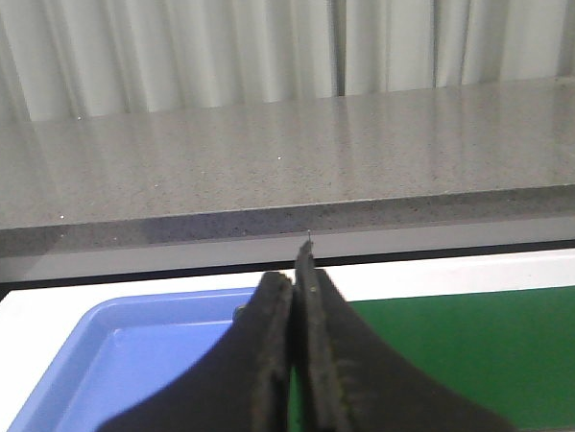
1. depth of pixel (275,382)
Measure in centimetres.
8.1 centimetres
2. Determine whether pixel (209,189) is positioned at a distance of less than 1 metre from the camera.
yes
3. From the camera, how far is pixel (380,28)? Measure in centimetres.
111.8 centimetres
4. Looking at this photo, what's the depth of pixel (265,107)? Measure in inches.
44.9 inches
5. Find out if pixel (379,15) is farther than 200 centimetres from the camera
no
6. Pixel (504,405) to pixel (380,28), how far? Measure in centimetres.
98.0 centimetres
